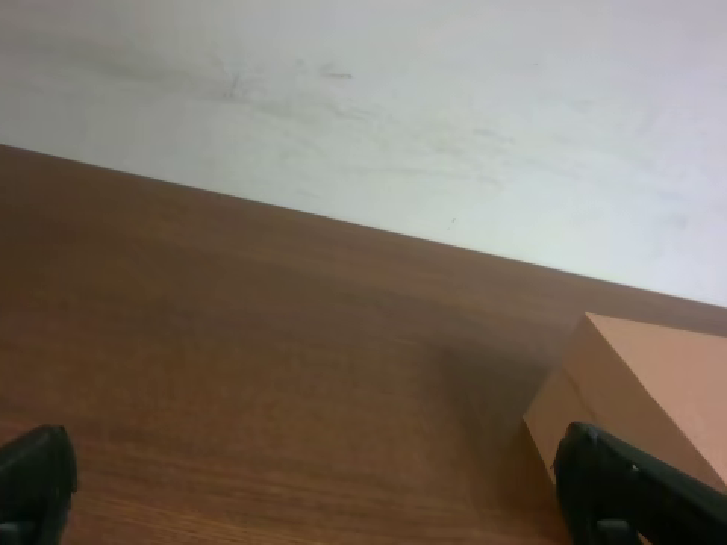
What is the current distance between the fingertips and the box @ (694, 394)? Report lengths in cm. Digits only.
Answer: 26.6
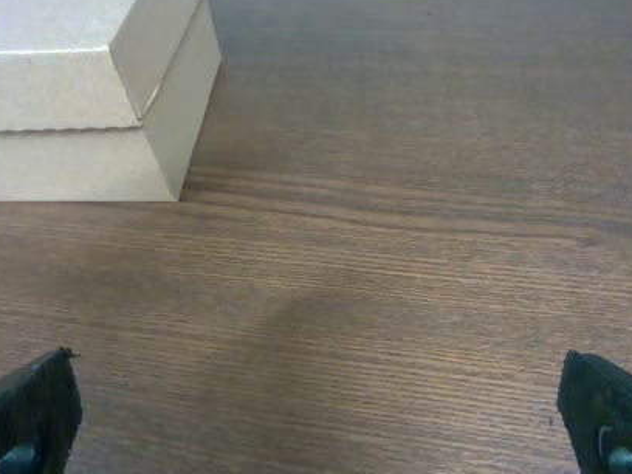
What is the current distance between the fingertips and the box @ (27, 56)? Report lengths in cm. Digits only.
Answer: 18.8
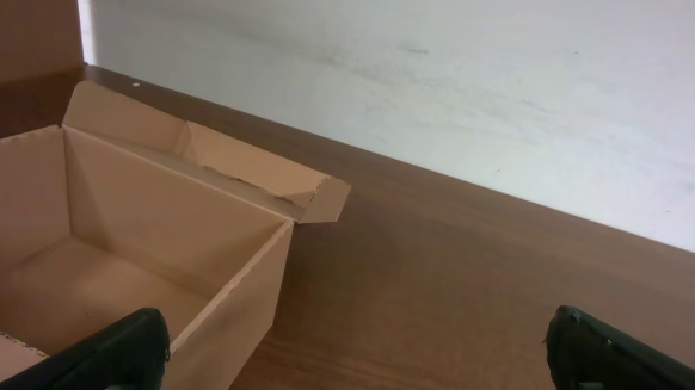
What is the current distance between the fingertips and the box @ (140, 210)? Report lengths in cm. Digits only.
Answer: 25.1
